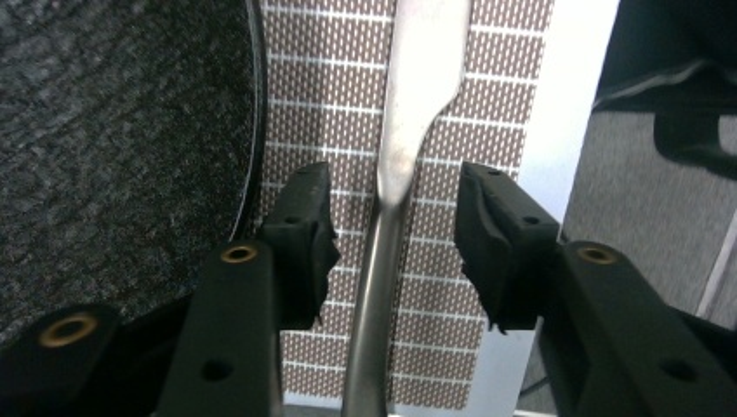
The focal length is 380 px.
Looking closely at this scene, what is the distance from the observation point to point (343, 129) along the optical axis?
0.114 m

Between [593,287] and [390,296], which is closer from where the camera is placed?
[593,287]

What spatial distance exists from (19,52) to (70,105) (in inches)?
0.69

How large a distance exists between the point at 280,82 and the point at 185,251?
2.27 inches

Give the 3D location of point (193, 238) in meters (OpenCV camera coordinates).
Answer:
(-0.051, 0.009, 0.111)

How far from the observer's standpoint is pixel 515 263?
0.072m

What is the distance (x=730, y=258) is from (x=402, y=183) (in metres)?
0.901

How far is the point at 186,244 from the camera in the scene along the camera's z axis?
4.38 inches

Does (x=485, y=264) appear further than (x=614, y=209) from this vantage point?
No

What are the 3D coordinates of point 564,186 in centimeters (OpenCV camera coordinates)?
(6.0, -0.6, 11.4)

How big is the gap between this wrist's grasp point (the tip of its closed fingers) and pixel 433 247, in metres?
0.016

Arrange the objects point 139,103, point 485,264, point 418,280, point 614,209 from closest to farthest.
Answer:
1. point 485,264
2. point 139,103
3. point 418,280
4. point 614,209

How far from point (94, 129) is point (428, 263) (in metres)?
0.109

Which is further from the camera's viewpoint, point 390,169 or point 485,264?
point 390,169

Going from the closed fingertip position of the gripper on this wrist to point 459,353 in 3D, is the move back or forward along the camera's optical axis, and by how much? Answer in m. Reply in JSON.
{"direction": "forward", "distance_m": 0.018}

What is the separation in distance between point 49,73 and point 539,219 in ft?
0.437

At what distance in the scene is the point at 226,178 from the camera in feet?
0.344

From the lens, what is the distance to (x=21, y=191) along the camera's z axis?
11.4cm

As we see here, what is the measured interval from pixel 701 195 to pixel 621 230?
141 millimetres

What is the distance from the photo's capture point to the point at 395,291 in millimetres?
120

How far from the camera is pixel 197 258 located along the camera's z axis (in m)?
0.112

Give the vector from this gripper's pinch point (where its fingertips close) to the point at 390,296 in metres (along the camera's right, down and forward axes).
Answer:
(-0.003, 0.021, 0.006)

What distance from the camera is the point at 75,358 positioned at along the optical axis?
0.167ft

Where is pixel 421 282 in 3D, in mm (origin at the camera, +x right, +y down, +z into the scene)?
(18, 25, 126)

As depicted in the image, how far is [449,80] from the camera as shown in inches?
4.18

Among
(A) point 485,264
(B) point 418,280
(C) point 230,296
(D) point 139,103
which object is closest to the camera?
(C) point 230,296

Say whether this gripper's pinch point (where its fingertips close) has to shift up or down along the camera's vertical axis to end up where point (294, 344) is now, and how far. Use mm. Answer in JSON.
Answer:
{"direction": "down", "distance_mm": 42}
